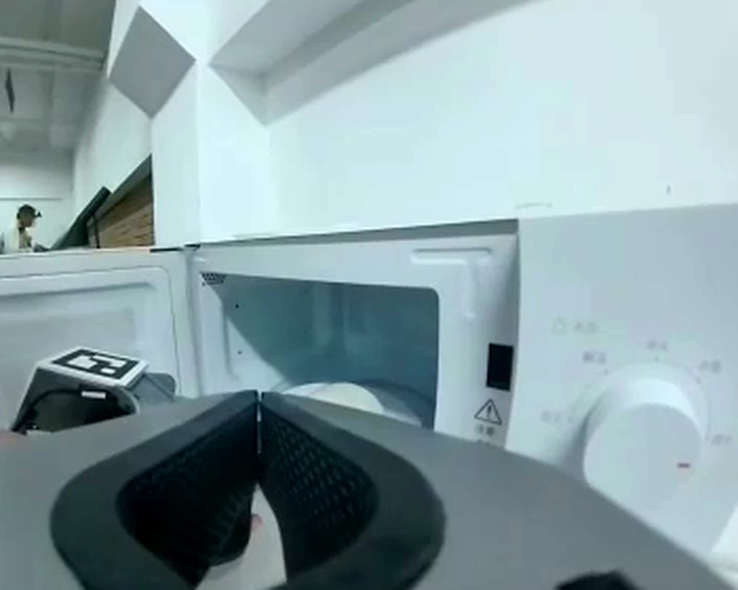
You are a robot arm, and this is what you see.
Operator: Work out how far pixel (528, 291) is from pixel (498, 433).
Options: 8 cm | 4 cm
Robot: 8 cm
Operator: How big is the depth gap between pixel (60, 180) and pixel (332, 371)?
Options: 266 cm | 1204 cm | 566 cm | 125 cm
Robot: 266 cm
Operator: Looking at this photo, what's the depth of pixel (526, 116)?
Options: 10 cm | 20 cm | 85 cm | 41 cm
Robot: 41 cm
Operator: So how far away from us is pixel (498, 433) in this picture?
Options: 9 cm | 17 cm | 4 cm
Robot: 17 cm
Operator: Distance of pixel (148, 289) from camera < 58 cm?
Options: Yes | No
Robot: Yes
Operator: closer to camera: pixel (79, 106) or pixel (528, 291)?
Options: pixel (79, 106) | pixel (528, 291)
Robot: pixel (528, 291)
